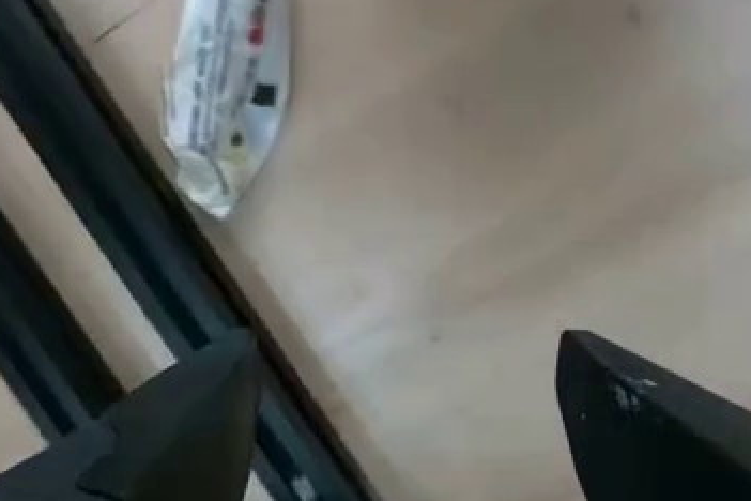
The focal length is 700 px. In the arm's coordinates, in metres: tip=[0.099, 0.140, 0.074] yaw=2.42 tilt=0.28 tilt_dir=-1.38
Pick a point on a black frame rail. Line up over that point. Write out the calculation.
Black frame rail: at (37, 86)
Where the gripper would land: (460, 259)
Offset right in the image ~ -0.119 m
Offset up in the image ~ 0.047 m
Image right, in the arm's axes = (cos(yaw), sin(yaw)) = (cos(2.42), sin(2.42)) = (-0.751, 0.661)
Image up, in the arm's axes = (-sin(yaw), cos(yaw)) = (-0.661, -0.751)
Move = offset right * image right + offset up * image up = -0.119 * (-0.751, 0.661) + 0.047 * (-0.661, -0.751) = (0.058, -0.114) m
Goal = tip + move = (0.099, 0.140) + (0.058, -0.114) = (0.157, 0.026) m
Distance to move = sqrt(0.058**2 + (-0.114)**2) = 0.128 m
Lined up before the move (within 0.02 m)? 0.128 >= 0.02, so no
